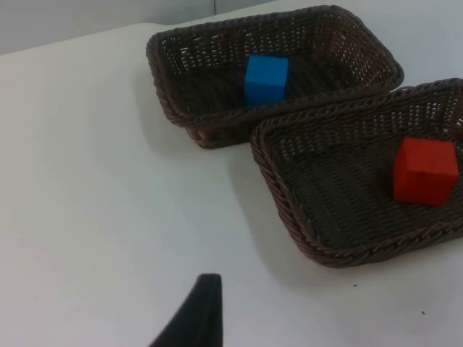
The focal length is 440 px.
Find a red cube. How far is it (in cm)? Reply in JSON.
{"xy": [427, 175], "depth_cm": 44.7}
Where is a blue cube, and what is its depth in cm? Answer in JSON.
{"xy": [268, 71], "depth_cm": 54.1}
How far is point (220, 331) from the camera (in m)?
0.125
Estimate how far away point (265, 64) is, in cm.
55.0
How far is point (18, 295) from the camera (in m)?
0.426
